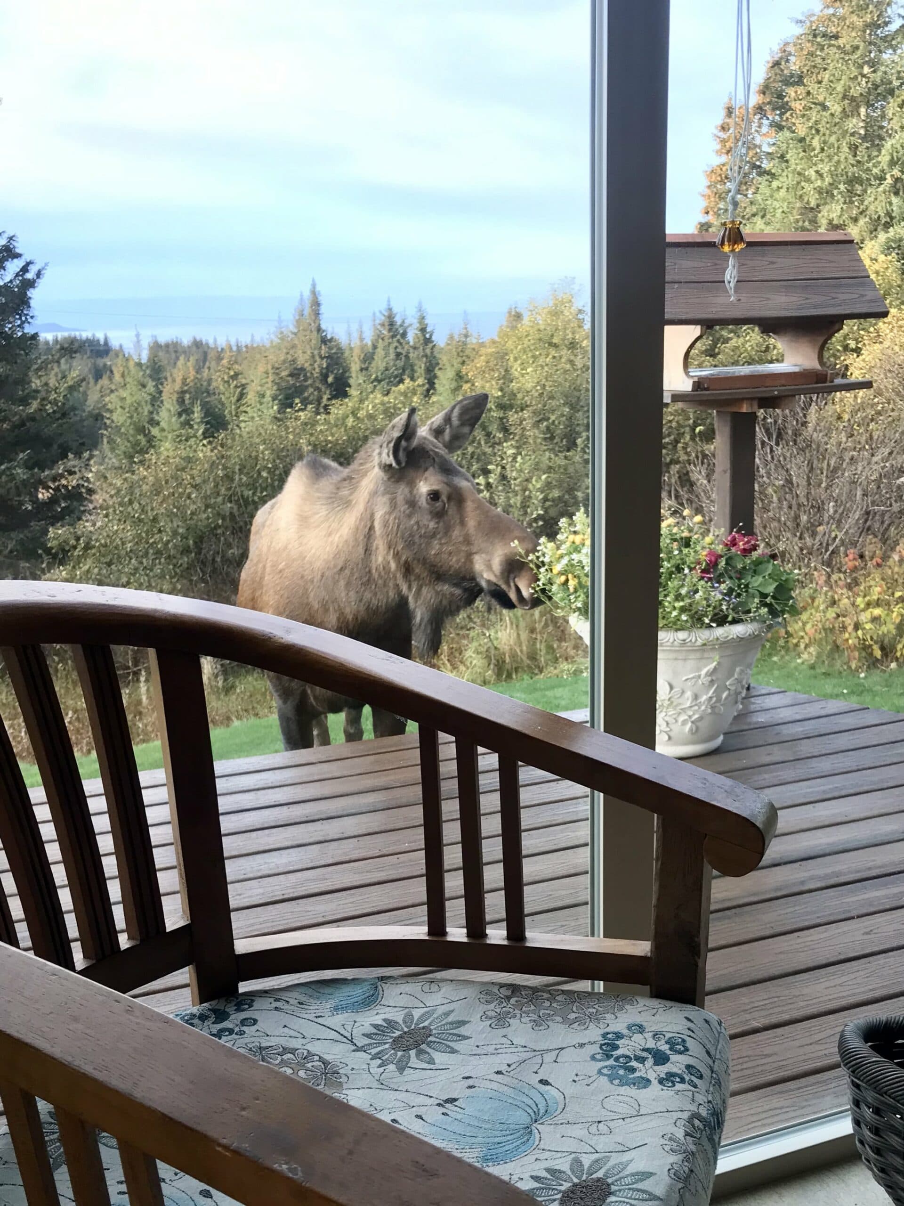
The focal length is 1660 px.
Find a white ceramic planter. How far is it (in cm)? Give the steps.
Position in the image: (698, 681)
Edge pixels: (666, 752), (730, 623)
Size in pixels = sqrt((730 - 666)**2 + (752 - 623)**2) = 144 px
Physical size ~ 36.5 cm
Depth = focal length * physical size / size in pixels = 1660 * 36.5 / 144 = 420.8 cm
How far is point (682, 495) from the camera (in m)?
3.421
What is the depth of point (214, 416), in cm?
286.9
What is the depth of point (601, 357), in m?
2.955
